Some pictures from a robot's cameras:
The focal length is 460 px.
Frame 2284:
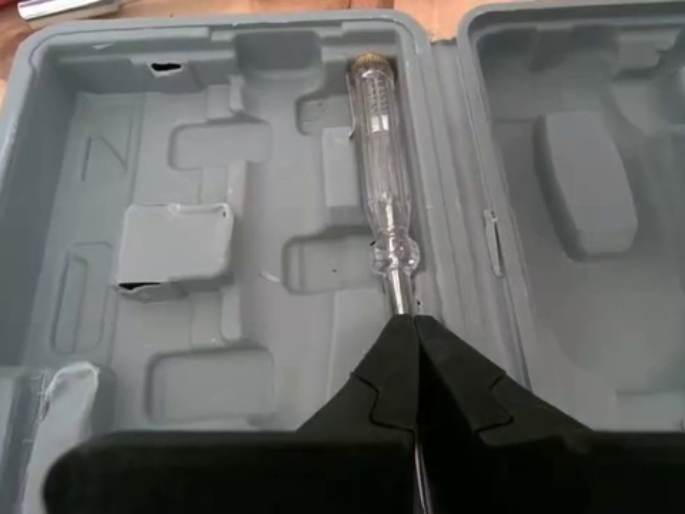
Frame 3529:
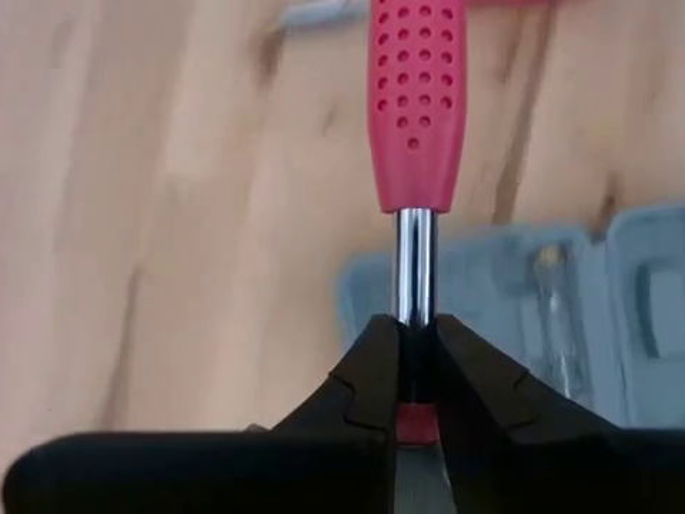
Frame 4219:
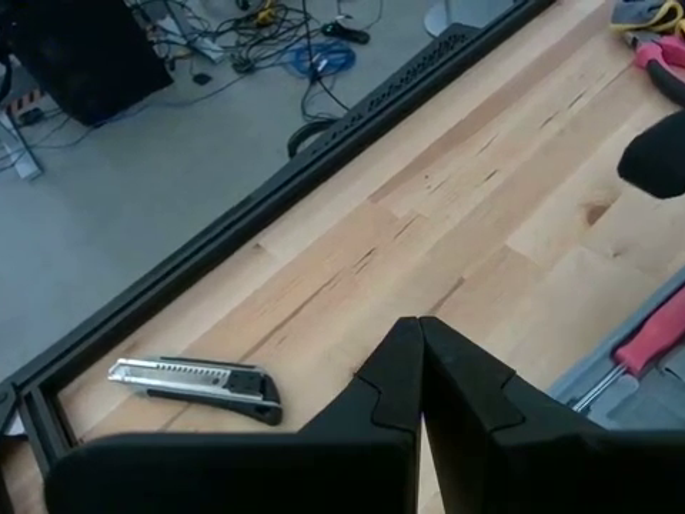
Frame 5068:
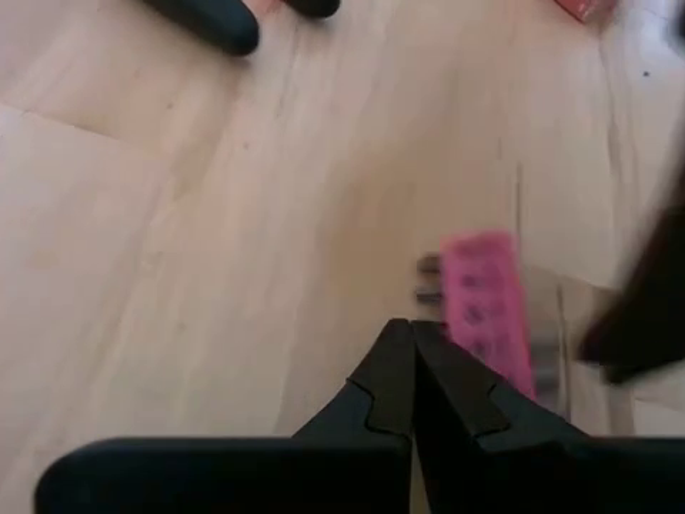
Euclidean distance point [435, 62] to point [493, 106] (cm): 2.5
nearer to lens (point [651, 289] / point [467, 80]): point [651, 289]
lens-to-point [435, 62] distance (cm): 15.4
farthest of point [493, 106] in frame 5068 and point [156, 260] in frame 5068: point [493, 106] in frame 5068
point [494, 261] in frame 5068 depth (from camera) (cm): 11.2
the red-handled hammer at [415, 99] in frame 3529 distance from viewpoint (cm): 9.9
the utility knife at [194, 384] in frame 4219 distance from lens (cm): 35.5
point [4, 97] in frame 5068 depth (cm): 11.9
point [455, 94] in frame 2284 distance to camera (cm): 14.3
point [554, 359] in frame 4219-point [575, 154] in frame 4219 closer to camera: point [554, 359] in frame 4219
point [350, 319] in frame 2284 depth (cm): 12.4
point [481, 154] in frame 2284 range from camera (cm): 13.4
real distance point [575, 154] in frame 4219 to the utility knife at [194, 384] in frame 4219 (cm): 38.0
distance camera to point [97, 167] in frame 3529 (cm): 23.3
